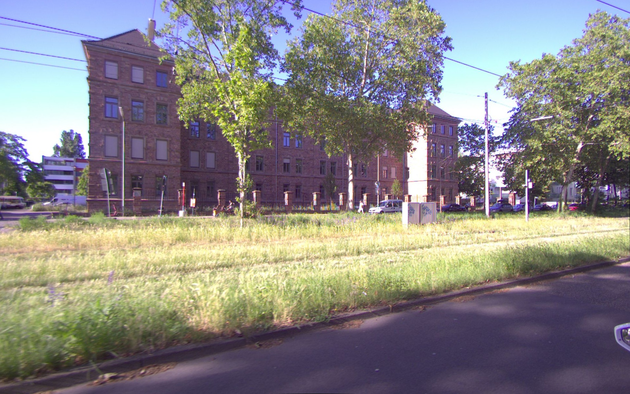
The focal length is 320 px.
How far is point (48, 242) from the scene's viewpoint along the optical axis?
936 centimetres

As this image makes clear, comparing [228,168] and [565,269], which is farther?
[228,168]

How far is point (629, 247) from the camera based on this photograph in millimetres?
9174

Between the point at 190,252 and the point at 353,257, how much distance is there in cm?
378

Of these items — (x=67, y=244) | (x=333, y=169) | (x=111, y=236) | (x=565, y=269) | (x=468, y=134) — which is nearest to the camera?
(x=565, y=269)

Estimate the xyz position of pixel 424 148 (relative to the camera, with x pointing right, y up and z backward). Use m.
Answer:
(18.73, 8.57, -56.59)

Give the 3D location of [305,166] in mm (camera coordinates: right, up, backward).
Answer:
(-1864, 4867, -50707)

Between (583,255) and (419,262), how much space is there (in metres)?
4.62

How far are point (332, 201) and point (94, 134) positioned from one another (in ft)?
92.7

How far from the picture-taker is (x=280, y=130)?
4849 centimetres

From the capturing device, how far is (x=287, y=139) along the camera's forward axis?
4950 cm

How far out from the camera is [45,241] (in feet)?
31.7

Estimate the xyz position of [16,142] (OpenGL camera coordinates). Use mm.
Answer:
(-67437, 12337, -72436)

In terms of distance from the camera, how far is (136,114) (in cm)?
3407

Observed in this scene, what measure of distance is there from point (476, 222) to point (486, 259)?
1249 cm

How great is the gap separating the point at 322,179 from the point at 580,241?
38.1 meters

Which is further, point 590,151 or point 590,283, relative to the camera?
point 590,151

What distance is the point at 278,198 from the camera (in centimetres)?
4821

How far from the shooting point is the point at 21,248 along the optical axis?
8.62 metres

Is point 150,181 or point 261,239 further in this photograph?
point 150,181

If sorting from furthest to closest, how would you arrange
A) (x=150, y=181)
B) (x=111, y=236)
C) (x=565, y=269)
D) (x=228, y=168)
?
(x=228, y=168)
(x=150, y=181)
(x=111, y=236)
(x=565, y=269)

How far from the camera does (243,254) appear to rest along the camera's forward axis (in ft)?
24.9

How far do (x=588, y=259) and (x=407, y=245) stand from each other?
425 centimetres
